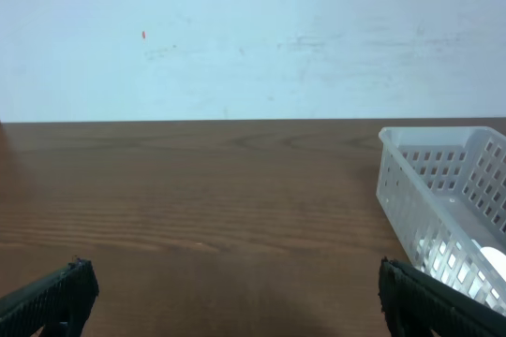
- Quick one: is the white basket at [419, 178] leftward of the tool tip? Return a boolean.
- False
- Quick check: fingertips to the white basket at [419, 178], along the approach axis, how far? Roughly is fine.
- 175mm.
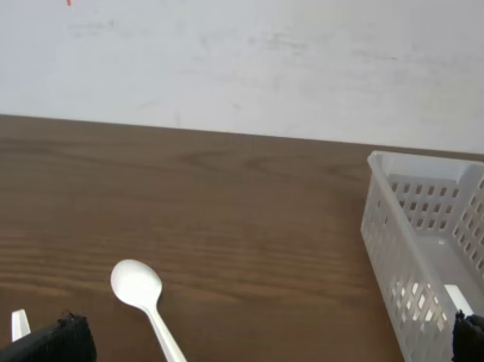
- Quick one: is the spoon at [157, 324] leftward of the tool tip? Return a boolean.
- True
- Quick check: fingertips to the white basket at [481, 258], along the approach axis, how far? Roughly is fine.
- 241mm.
